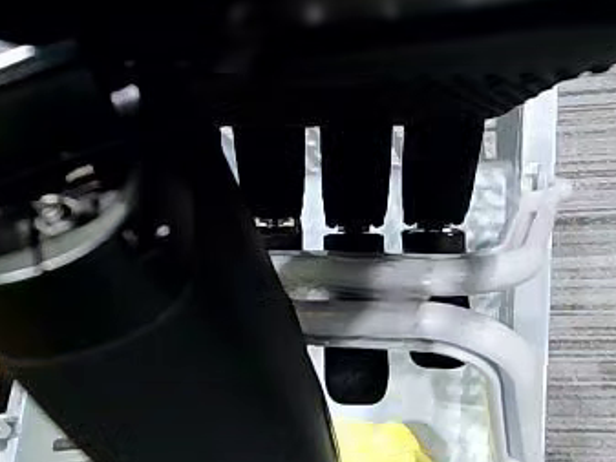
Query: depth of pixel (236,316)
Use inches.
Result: Close to 2.6 inches.
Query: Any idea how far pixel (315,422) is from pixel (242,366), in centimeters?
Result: Somewhere around 2.2 centimeters.
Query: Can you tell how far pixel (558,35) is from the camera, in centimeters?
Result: 5.1 centimeters, roughly.
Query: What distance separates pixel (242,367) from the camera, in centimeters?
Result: 6.8 centimeters, roughly.
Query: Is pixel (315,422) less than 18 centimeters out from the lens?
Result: Yes
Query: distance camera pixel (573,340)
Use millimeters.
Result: Roughly 634 millimeters.
